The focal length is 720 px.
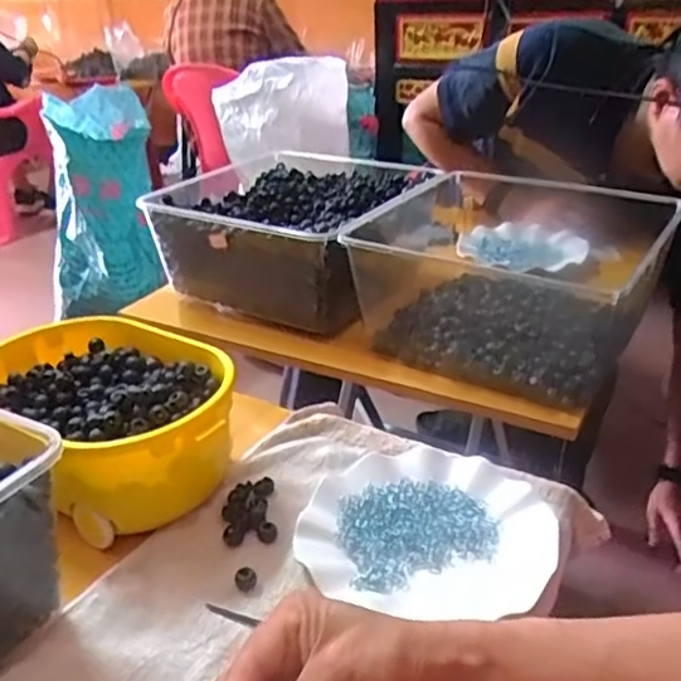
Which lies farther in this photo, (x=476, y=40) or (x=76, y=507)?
(x=476, y=40)

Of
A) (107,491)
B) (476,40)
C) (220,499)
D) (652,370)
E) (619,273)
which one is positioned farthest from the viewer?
(476,40)

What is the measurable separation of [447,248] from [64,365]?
25.35 inches

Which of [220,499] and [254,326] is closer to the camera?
[220,499]

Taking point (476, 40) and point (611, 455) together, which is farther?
point (476, 40)

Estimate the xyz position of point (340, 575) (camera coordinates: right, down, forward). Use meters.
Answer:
(0.000, 0.165, 0.502)

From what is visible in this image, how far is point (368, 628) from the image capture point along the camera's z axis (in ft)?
1.227

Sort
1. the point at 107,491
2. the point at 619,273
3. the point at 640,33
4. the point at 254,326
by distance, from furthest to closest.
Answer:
the point at 640,33 > the point at 619,273 > the point at 254,326 > the point at 107,491

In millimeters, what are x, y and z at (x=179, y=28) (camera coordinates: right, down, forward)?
(-472, -914, 2101)

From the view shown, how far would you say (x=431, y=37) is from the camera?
73.55 inches

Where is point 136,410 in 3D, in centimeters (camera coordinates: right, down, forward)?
(-16.1, 5.6, 56.6)

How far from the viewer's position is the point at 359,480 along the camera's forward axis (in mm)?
582

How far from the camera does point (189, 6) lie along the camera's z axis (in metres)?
2.022

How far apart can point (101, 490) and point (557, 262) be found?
0.737 metres

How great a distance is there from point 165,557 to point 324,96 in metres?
1.238

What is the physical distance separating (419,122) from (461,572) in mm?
820

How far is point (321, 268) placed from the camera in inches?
31.33

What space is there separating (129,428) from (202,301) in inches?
16.05

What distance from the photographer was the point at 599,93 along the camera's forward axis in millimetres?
998

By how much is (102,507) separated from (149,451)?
66 millimetres

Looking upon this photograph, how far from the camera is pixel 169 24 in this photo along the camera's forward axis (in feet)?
7.145

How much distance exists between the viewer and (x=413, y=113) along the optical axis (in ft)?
3.771

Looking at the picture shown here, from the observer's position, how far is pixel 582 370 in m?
0.737
